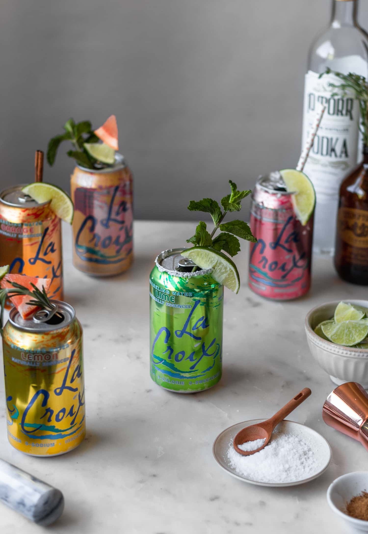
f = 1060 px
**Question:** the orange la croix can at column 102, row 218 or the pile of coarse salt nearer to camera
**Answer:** the pile of coarse salt

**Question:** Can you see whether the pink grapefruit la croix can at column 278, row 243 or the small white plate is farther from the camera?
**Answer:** the pink grapefruit la croix can

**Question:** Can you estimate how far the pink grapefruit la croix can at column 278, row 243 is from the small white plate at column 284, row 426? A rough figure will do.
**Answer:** 25 cm

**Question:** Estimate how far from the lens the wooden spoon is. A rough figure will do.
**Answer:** 88 cm

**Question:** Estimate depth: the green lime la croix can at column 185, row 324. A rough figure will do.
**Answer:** 90 cm

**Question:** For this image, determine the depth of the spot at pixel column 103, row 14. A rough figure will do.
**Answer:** 132 cm

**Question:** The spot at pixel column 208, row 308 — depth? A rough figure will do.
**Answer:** 90 cm

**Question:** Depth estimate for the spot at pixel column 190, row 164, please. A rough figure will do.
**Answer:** 143 cm

